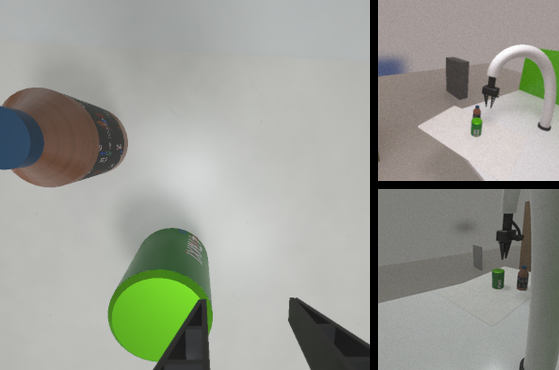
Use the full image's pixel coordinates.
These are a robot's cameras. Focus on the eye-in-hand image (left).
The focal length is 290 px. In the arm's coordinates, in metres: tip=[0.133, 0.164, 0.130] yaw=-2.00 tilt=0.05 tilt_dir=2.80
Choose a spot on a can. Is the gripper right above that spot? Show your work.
Can: at (159, 292)
Spot straight below the gripper: (215, 203)
Gap right in the image ≈ -0.044 m
Gap up in the image ≈ -0.038 m
Image right, in the arm's axes = (cos(yaw), sin(yaw)) = (cos(-2.00), sin(-2.00)) = (-0.416, -0.909)
Image up, in the arm's axes = (-sin(yaw), cos(yaw)) = (0.909, -0.416)
Move = gap right * image right + gap up * image up = -0.044 * (-0.416, -0.909) + (-0.038) * (0.909, -0.416) = (-0.016, 0.056) m
New position = tip + move = (0.133, 0.164) + (-0.016, 0.056) = (0.117, 0.220) m
Length of the move = sqrt((-0.016)^2 + 0.056^2) = 0.058 m
Lined up (within 0.02 m)? 0.058 >= 0.02, so no
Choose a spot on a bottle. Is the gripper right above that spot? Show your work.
Bottle: at (47, 137)
Spot straight below the gripper: (215, 203)
Gap right in the image ≈ -0.098 m
Gap up in the image ≈ 0.062 m
Image right, in the arm's axes = (cos(yaw), sin(yaw)) = (cos(-2.00), sin(-2.00)) = (-0.416, -0.909)
Image up, in the arm's axes = (-sin(yaw), cos(yaw)) = (0.909, -0.416)
Move = gap right * image right + gap up * image up = -0.098 * (-0.416, -0.909) + 0.062 * (0.909, -0.416) = (0.097, 0.063) m
New position = tip + move = (0.133, 0.164) + (0.097, 0.063) = (0.230, 0.227) m
Length of the move = sqrt(0.097^2 + 0.063^2) = 0.116 m
Lined up (within 0.02 m)? 0.116 >= 0.02, so no
